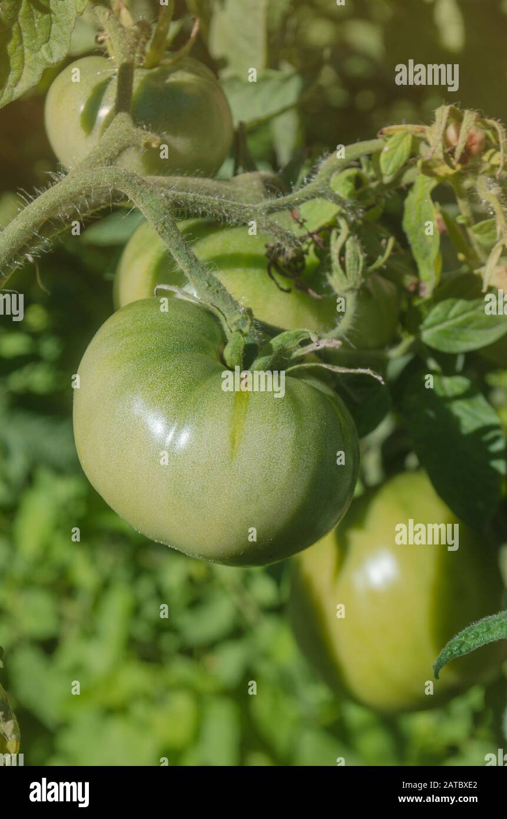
* **the green tomato in background at <257, 283> longest visible dimension:** 82 mm
* **the green tomato at <206, 441> measured length:** 75 mm
* **depth order the tomato leaf at <423, 231> vs the green tomato at <206, 441> - farther:** the tomato leaf
